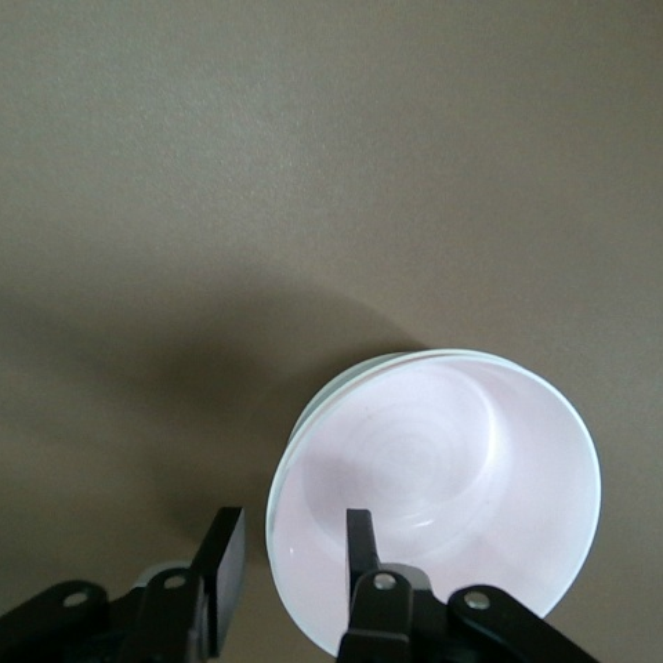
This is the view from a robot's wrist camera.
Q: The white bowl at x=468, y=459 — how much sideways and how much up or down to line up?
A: 70 mm to the right, 5 mm up
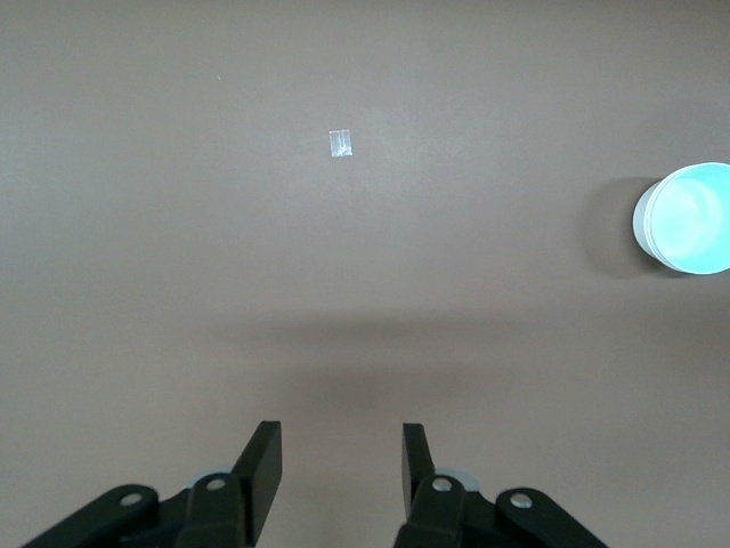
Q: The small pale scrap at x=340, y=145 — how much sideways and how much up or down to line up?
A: 24 mm to the left, 188 mm up
